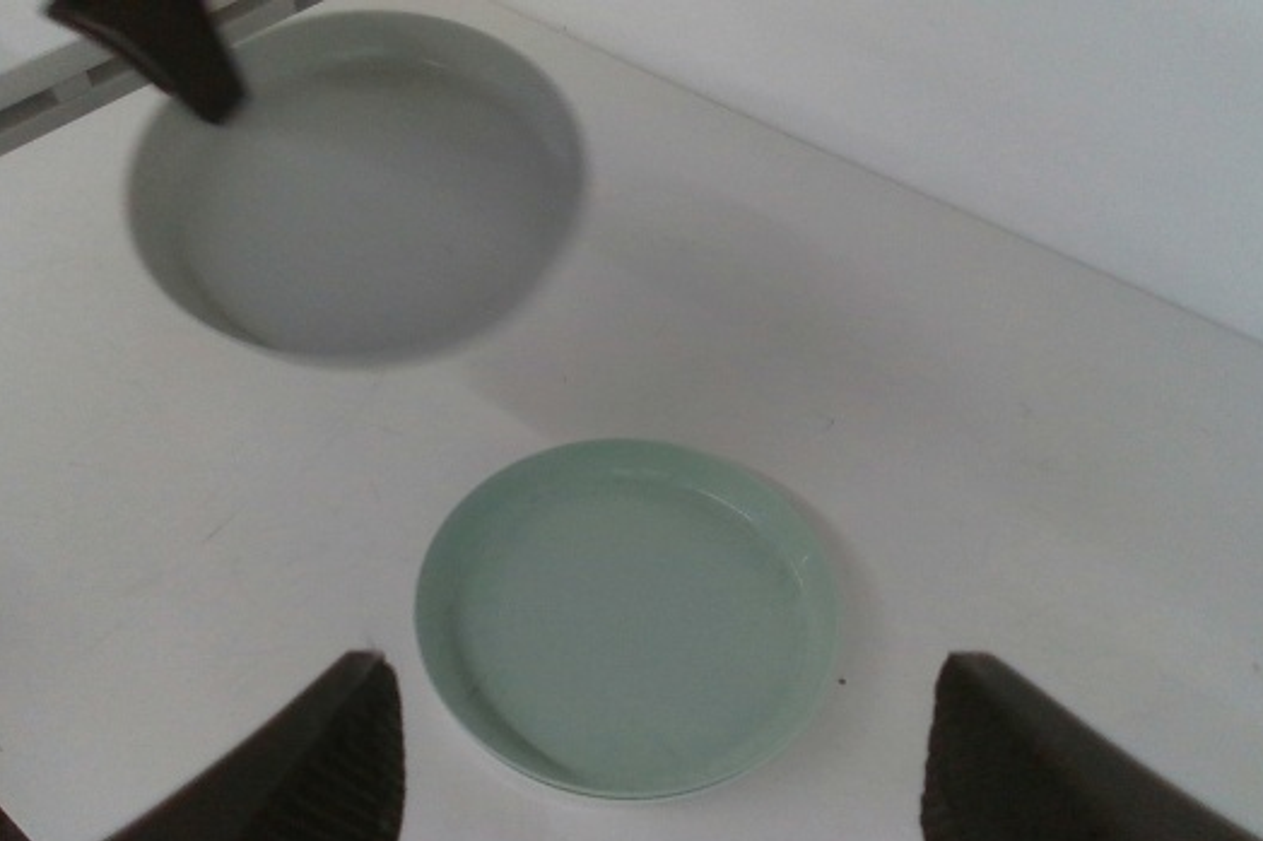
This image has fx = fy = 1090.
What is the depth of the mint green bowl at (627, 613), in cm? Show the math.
True span ≈ 18.6 cm
Edges: (415, 619), (839, 619)
Span in the image = 839 - 415 = 424 px
Distance from the camera = focal length * true span / span in the image = 1090 * 18.6 / 424 = 47.8 cm
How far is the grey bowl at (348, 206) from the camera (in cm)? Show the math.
True span ≈ 17.9 cm
Edges: (128, 189), (582, 189)
Span in the image = 582 - 128 = 454 px
Distance from the camera = focal length * true span / span in the image = 1090 * 17.9 / 454 = 43.0 cm
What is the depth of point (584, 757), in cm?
44.3
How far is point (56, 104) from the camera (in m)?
0.830
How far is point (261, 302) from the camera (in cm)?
42.8
